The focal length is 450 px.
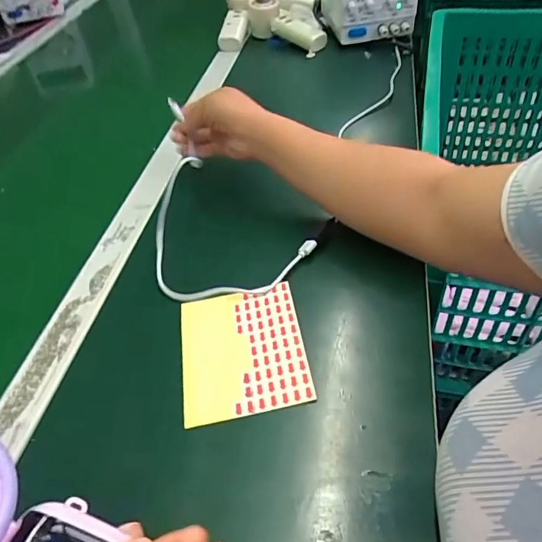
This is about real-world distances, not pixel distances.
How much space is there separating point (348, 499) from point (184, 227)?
0.385 m

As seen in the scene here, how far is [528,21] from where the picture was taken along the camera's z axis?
0.683 meters

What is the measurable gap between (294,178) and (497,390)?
0.882 feet

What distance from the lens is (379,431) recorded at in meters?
0.320

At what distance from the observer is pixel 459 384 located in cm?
69.0

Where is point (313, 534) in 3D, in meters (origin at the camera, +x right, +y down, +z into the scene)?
(0.027, 0.165, 0.282)

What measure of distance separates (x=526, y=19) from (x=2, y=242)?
0.853 meters

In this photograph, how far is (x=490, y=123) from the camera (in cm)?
81.9

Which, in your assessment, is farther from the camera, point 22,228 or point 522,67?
point 522,67

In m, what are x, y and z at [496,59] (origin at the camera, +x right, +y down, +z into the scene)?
(0.371, -0.348, 0.722)

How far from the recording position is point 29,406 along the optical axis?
0.366 metres

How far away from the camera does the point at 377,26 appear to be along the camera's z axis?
0.728m

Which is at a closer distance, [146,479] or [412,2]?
[146,479]

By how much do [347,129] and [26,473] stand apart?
1.772 feet

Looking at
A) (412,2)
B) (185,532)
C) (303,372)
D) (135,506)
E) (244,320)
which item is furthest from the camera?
(412,2)

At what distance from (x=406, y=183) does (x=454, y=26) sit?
1.481 ft

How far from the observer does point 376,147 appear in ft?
1.322

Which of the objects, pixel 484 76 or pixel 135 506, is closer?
pixel 135 506

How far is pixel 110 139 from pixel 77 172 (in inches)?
6.76

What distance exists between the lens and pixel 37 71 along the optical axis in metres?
1.091

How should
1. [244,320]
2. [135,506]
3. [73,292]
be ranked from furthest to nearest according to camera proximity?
[135,506] → [73,292] → [244,320]

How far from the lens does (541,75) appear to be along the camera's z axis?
73.2 cm

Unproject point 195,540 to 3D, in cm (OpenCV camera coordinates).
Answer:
(-3.5, 12.4, 21.0)
